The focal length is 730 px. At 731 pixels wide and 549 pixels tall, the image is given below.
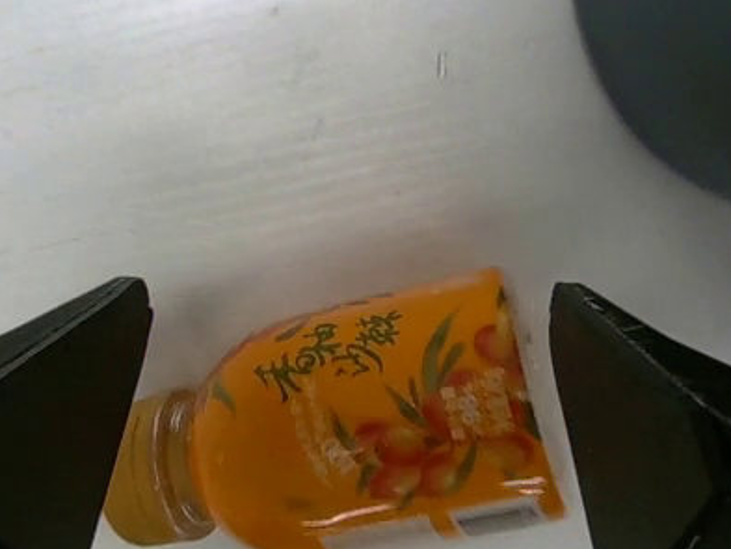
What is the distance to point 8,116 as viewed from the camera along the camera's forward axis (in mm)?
194

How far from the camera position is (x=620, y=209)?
220 millimetres

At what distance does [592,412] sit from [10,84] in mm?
167

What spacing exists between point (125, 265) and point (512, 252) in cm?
11.3

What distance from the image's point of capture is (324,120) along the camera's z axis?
0.665 feet

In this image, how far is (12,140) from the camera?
196 millimetres

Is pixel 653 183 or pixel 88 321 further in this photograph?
pixel 653 183

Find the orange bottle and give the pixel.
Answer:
[348,423]

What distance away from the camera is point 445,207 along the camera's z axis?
21.4cm

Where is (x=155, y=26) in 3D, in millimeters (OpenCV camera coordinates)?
(-56, -66, 191)

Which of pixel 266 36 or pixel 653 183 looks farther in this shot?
pixel 653 183

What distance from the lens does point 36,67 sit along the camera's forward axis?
19.1 cm

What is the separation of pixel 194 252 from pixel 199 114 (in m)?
0.039

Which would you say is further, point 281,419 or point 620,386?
point 281,419

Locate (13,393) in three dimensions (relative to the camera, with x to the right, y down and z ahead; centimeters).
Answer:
(-4.7, 1.6, 9.9)

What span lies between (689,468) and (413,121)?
0.139 metres

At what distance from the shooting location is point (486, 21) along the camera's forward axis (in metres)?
0.199

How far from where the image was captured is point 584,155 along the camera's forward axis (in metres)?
0.213
